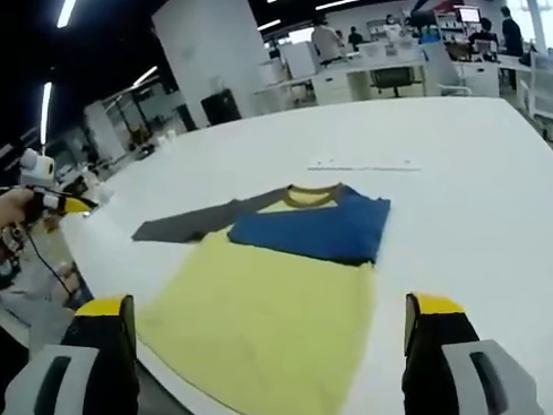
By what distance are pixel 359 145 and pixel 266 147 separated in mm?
347

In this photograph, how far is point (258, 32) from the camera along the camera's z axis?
2938 millimetres

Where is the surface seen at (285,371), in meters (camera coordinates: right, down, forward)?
(0.012, 0.196, 0.237)

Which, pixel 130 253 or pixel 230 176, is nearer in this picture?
pixel 130 253

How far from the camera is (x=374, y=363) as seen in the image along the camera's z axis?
0.211 m

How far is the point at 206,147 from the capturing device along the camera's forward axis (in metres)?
1.133

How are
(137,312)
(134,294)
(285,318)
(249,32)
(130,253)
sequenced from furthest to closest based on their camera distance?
(249,32) > (130,253) > (134,294) > (137,312) > (285,318)

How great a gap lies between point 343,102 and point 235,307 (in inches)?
93.53

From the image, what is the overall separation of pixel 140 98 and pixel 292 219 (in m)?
5.581

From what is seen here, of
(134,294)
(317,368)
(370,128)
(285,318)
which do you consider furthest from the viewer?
(370,128)

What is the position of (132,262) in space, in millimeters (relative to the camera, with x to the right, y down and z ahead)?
(-361, 146, 519)

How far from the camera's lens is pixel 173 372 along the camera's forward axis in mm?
262

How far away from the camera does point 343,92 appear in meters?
2.162

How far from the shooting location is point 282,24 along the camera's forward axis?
4576 mm

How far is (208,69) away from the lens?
8.724 ft

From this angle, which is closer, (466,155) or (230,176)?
(466,155)

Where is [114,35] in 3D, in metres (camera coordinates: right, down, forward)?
(-2.614, -2.748, 2.446)

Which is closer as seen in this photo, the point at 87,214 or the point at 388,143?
the point at 388,143

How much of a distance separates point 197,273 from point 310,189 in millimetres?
297

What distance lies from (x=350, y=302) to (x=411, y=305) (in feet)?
0.687

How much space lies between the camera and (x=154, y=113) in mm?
4632

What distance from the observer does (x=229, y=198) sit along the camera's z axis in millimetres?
624

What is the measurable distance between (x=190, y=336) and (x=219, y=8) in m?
3.550
